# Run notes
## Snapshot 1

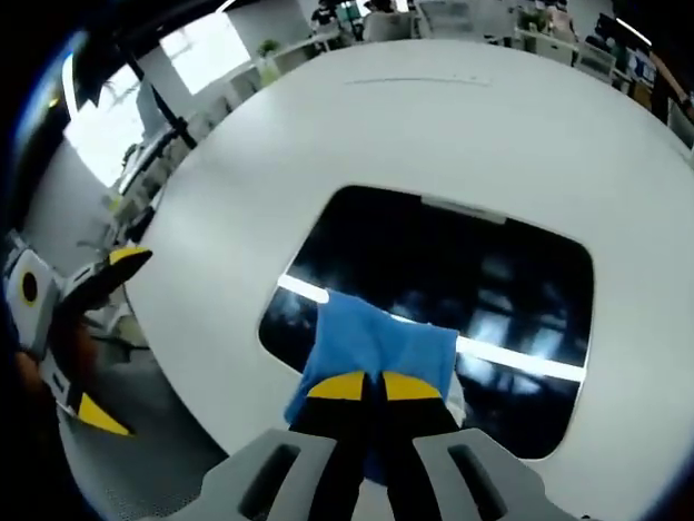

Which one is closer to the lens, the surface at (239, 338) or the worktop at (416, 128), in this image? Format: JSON {"answer": "surface at (239, 338)"}
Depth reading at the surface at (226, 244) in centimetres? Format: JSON {"answer_cm": 23.7}
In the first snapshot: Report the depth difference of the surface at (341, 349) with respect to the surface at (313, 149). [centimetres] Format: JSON {"answer_cm": -15.5}
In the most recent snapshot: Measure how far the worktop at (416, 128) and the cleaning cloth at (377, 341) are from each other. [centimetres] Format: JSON {"answer_cm": 23.9}
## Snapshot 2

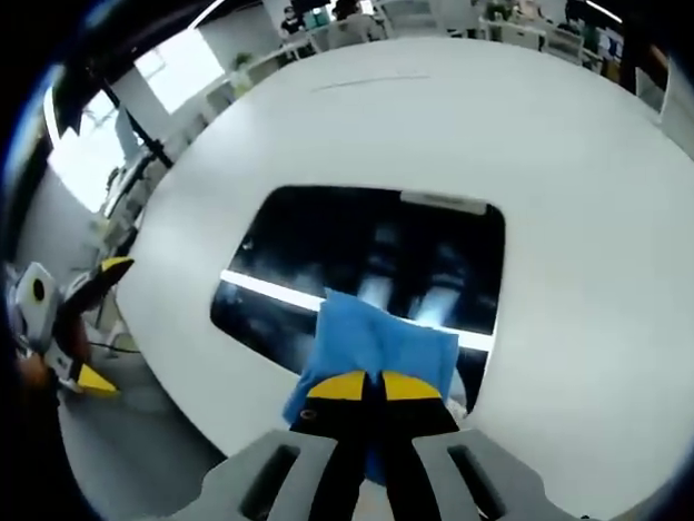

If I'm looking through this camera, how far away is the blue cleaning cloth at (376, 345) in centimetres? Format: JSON {"answer_cm": 11.4}
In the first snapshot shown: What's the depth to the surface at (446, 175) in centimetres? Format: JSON {"answer_cm": 18.7}
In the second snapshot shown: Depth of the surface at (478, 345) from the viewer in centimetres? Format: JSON {"answer_cm": 11.2}
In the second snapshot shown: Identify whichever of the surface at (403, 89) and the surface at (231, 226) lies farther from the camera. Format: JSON {"answer": "surface at (403, 89)"}
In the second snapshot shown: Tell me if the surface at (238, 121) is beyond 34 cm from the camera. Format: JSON {"answer": true}
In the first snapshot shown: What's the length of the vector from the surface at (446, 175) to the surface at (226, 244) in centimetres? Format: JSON {"answer_cm": 23.5}
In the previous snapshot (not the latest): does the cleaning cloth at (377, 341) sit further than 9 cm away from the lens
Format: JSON {"answer": true}
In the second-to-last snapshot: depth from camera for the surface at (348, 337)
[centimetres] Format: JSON {"answer_cm": 12.0}
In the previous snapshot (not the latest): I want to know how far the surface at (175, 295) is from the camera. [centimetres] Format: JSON {"answer_cm": 23.3}
